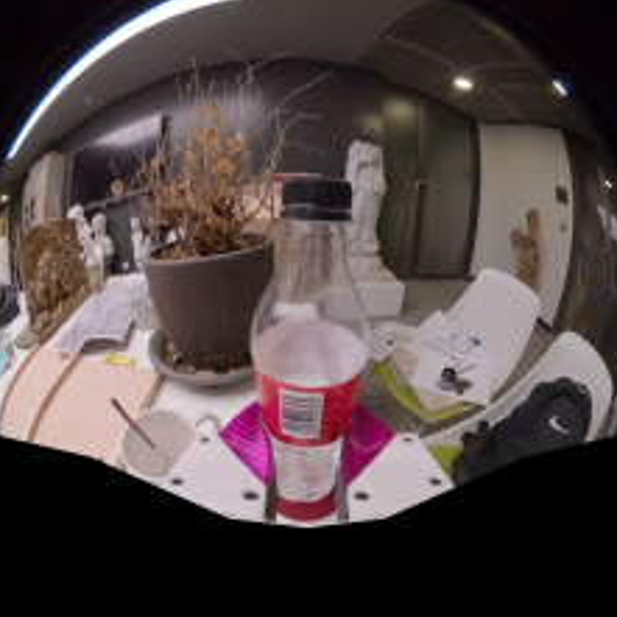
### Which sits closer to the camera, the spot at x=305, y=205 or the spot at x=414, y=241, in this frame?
spot at x=305, y=205

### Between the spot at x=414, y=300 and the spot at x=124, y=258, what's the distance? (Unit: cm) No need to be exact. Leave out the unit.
331

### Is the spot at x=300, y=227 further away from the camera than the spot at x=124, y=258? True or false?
false

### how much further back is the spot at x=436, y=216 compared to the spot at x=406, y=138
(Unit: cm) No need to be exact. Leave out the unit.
49

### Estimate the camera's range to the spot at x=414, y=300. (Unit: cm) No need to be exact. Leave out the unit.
252

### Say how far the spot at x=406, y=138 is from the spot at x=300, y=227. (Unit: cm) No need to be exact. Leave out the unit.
315

